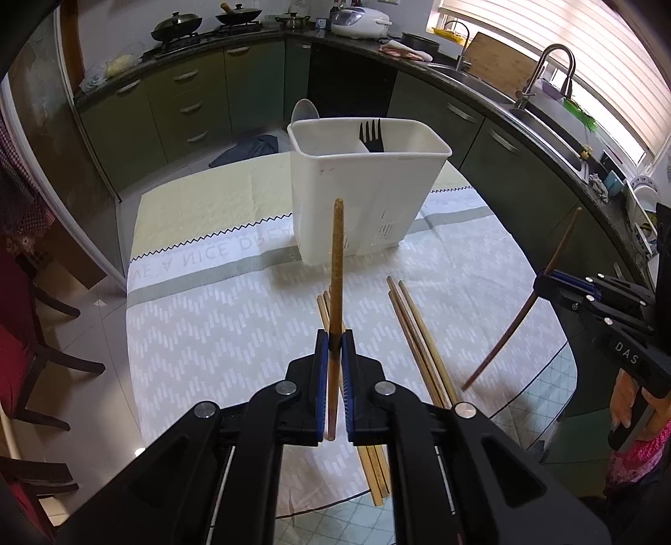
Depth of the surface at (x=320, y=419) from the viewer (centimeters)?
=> It's about 7.0 centimeters away.
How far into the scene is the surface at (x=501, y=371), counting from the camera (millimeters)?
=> 261 millimeters or so.
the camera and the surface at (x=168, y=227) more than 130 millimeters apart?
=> yep
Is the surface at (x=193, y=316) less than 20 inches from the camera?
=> yep
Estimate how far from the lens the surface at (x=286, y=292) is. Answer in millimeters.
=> 285 millimeters.
